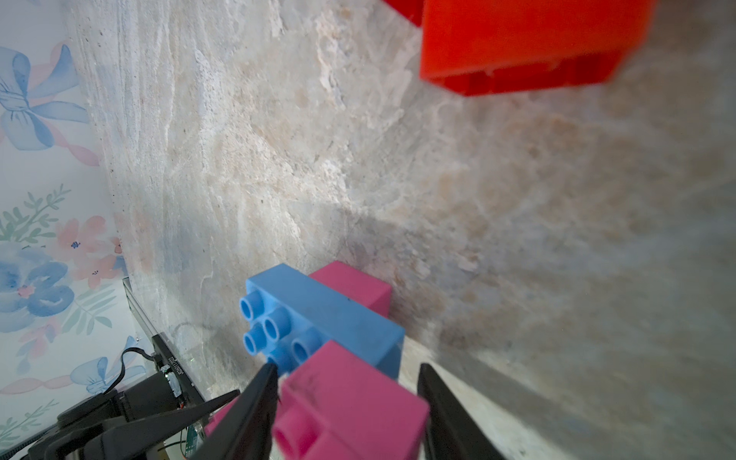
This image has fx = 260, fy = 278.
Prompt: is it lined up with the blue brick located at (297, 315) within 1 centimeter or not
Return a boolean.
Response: false

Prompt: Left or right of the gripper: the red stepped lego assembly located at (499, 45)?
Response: right

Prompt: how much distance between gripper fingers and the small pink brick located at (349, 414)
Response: approx. 4 centimeters

